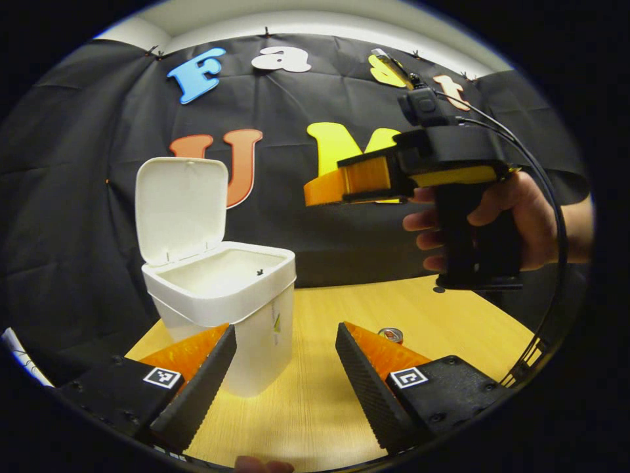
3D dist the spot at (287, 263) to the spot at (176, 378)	25cm.
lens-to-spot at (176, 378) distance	5cm.
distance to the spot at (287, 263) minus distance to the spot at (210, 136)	-25cm.
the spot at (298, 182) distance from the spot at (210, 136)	35cm.
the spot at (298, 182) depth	62cm.
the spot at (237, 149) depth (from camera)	57cm.
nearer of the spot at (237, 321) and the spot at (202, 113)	The spot at (237, 321).
